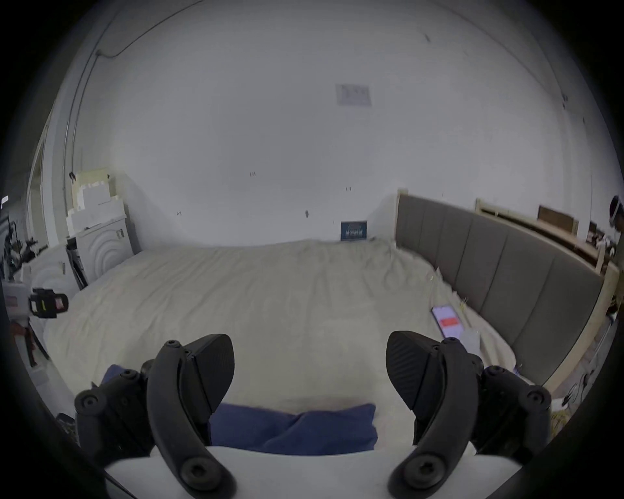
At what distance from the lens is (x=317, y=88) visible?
877 mm

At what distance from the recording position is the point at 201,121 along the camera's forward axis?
3.044ft

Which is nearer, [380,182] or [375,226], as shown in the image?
[380,182]

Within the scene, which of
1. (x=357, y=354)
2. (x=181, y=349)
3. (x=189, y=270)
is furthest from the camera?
(x=189, y=270)

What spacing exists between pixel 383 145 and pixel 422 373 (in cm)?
126.9

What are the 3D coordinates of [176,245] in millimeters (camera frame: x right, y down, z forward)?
(-1112, -40, 1246)

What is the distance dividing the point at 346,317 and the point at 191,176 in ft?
4.341

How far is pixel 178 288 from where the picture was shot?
651 mm

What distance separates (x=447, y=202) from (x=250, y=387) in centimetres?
157.0

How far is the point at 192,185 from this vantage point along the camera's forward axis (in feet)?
3.584

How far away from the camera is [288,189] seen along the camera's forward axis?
112.1 centimetres

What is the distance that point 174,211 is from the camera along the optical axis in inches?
45.36

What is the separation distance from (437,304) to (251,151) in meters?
1.251

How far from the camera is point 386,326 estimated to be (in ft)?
1.520

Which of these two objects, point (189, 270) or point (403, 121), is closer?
point (189, 270)

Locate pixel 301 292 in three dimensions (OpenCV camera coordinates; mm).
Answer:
(-39, 152, 645)

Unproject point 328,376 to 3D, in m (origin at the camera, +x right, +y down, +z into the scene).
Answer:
(0.035, 0.278, 0.343)

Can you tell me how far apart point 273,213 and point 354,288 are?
0.762 m

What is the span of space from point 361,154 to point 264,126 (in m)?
0.637

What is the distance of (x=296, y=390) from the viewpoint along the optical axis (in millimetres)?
313

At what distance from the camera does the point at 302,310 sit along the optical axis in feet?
1.826

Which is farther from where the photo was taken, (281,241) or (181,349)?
(281,241)

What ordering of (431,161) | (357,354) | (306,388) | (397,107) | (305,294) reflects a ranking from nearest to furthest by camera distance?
1. (306,388)
2. (357,354)
3. (305,294)
4. (397,107)
5. (431,161)
